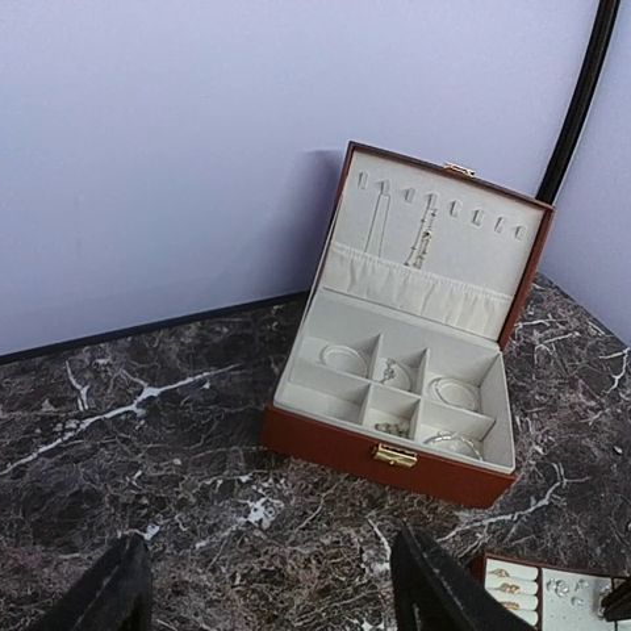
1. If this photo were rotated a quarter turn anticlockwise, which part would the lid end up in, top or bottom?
top
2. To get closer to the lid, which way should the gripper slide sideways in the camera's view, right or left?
right
